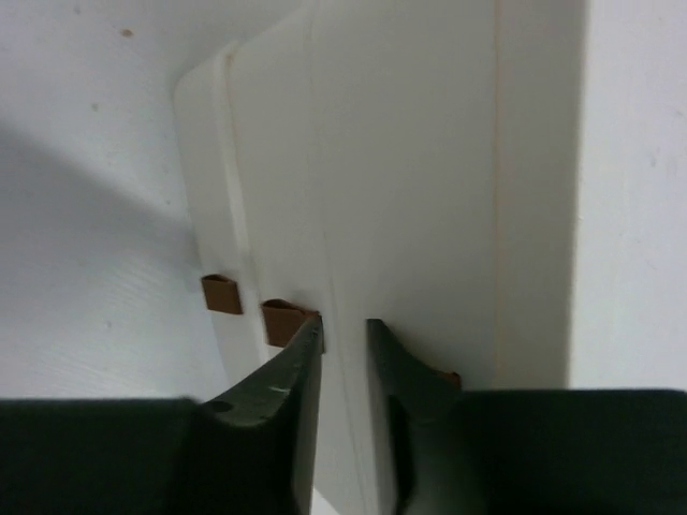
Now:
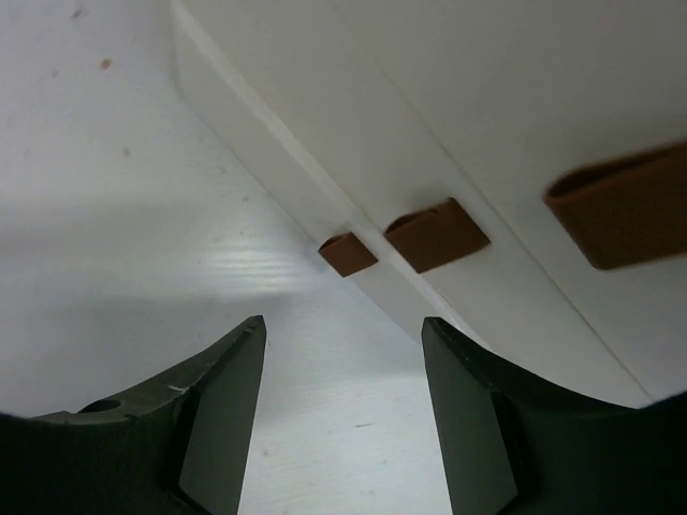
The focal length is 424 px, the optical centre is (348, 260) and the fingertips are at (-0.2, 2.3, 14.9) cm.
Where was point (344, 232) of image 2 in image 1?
[230, 277]
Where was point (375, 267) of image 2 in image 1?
[236, 317]
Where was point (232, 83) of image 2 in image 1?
[218, 129]
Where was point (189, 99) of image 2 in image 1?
[177, 103]
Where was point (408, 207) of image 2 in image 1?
[289, 297]
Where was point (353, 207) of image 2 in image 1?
[247, 265]
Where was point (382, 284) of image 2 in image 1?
[233, 333]
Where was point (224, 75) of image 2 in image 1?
[217, 120]
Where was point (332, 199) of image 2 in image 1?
[236, 249]
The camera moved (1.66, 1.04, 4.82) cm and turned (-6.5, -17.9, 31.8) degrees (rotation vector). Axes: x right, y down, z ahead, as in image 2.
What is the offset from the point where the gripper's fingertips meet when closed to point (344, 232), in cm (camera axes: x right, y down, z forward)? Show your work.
Same point in image 1: (230, 277)
Lens distortion: small
With the camera's turn undone = (230, 277) rotated by (6.5, 17.9, -31.8) degrees = (372, 253)
Disparity in x = 372 - 344 = 28 px
Pixels from centre = 372 - 348 = 24 px
Depth = (focal length · move right - pixels from centre · move ahead) / disparity = (424 · 1.66 - 24 · 4.82) / 28 = (703.84 - 115.68) / 28 = 588.16 / 28 = 21.0 cm
Right of the camera = (x - centre x) · depth / focal length = (344 - 348) · 21.0 / 424 = -0.2 cm
Down from the camera = (y - centre y) · depth / focal length = (232 - 260) · 21.0 / 424 = -1.4 cm
From the fingertips = (right, down, depth) - fingertips = (-0.2, -1.4, 21.0) - (-0.2, 2.3, 14.9) = (0.0, -3.7, 6.1) cm
Would closing now pinch that exact spot? no
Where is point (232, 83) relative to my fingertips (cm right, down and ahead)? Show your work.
Same point in image 1: (218, 129)
Lens distortion: small
With the camera's turn undone = (218, 129) rotated by (6.5, 17.9, -31.8) degrees = (286, 139)
Disparity in y = 139 - 83 = 56 px
Pixels from centre = 139 - 260 = -121 px
Depth = (focal length · move down - pixels from centre · move ahead) / disparity = (424 · 1.04 - (-121) · 4.82) / 56 = (440.96 - (-583.22)) / 56 = 1024.18 / 56 = 18.3 cm
Right of the camera = (x - centre x) · depth / focal length = (232 - 348) · 18.3 / 424 = -5.0 cm
Down from the camera = (y - centre y) · depth / focal length = (83 - 260) · 18.3 / 424 = -7.6 cm
From the fingertips = (right, down, depth) - fingertips = (-5.0, -7.6, 18.3) - (-0.2, 2.3, 14.9) = (-4.8, -9.9, 3.4) cm
Would closing now pinch that exact spot? no
